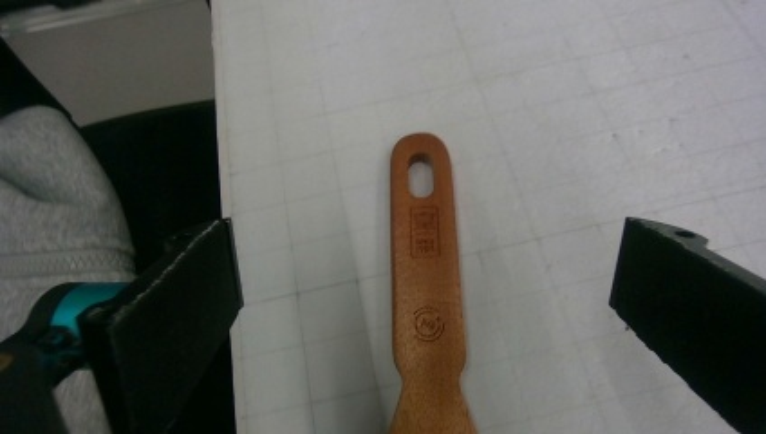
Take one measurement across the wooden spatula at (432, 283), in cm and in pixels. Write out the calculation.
True size ≈ 2.3 cm
Endpoints: (392, 283), (459, 283)
Size in pixels = 459 − 392 = 67 px
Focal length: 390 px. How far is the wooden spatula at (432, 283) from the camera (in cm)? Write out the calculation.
Distance from the camera = focal length × true size ÷ size in pixels = 390 × 2.3 ÷ 67 = 13.4 cm
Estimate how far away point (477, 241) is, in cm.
15.1
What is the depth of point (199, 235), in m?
0.084
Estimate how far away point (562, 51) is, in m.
0.181
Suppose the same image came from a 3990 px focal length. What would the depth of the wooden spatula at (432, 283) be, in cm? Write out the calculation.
Distance from the camera = focal length × true size ÷ size in pixels = 3990 × 2.3 ÷ 67 = 137.0 cm
